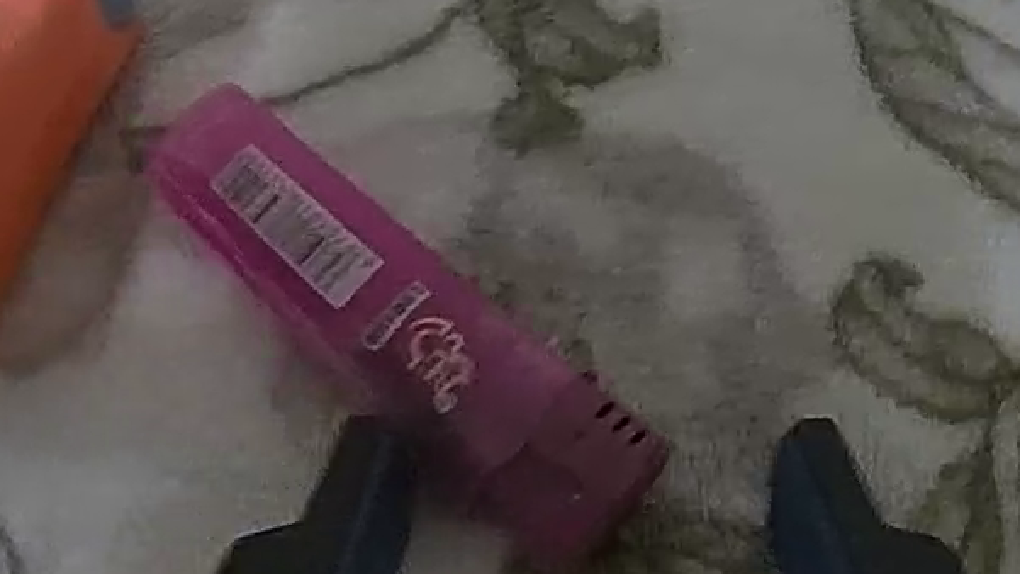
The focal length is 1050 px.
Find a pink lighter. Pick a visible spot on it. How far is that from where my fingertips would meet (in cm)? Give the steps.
Where the fingertips would meet: at (586, 456), depth ≈ 12.9 cm
Pink lighter: at (537, 447), depth ≈ 11.7 cm
Ahead = object depth − fingertip depth = 11.7 − 12.9 = -1.2 cm
Right of the fingertips ≈ -0.6 cm
Down from the fingertips ≈ -0.5 cm
Straight-line distance = √(ahead² + right² + down²) = √((-1.2)² + (-0.6)² + (-0.5)²) = 1.4 cm
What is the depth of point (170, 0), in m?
0.164
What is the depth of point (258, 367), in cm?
13.4
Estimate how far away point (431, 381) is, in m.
0.120
